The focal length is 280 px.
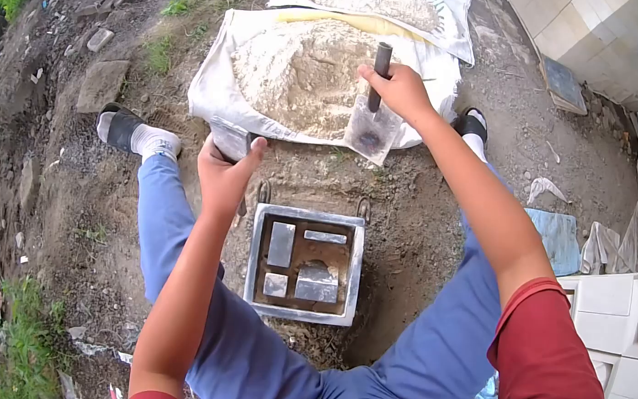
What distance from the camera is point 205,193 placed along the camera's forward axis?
1.187ft

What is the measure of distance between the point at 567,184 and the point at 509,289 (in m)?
1.00

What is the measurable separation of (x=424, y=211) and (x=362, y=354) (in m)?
0.44

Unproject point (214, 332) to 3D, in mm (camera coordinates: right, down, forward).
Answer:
(-155, 196, 363)

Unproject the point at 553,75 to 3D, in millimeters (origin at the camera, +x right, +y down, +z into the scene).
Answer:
(1104, -593, 884)

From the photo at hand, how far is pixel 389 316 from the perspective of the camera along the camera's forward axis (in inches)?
27.84

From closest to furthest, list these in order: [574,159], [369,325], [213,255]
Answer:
[213,255], [369,325], [574,159]

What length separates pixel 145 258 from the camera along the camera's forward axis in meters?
0.40

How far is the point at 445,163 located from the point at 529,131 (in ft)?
2.81

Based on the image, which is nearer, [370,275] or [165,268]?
[165,268]

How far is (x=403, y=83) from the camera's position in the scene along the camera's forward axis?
1.307ft

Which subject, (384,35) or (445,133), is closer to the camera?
(445,133)

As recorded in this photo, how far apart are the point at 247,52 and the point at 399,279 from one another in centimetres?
82.2

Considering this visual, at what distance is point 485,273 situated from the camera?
0.39 meters

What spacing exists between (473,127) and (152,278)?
0.92m

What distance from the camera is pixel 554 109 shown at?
3.010 feet

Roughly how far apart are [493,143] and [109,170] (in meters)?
1.29

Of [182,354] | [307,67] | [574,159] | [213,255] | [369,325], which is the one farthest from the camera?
[574,159]

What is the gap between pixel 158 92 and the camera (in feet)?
2.57

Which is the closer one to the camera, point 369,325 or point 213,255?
point 213,255

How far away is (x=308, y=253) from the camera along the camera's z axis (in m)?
0.67

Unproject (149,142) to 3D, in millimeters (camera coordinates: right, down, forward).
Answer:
(-428, -147, 610)

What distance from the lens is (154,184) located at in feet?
1.72
